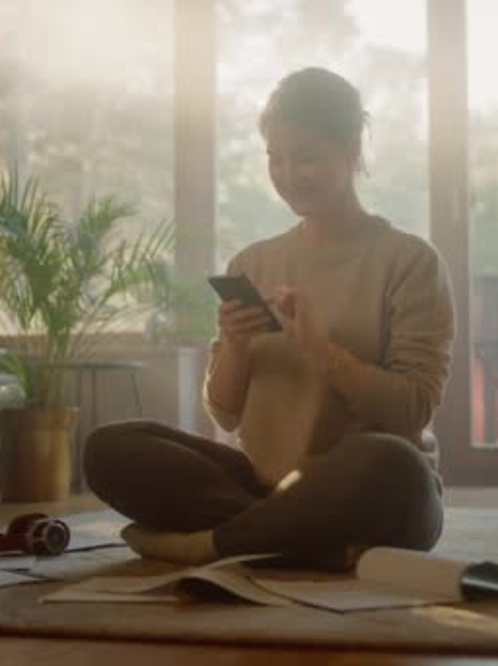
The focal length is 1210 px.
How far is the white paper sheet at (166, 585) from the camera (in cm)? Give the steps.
Edges: (42, 598), (290, 602)
True size ≈ 36.7 cm
Size in pixels = √((290 − 42)² + (602 − 598)²) = 248 px
Depth = focal length × true size ÷ size in pixels = 1210 × 36.7 ÷ 248 = 179.1 cm
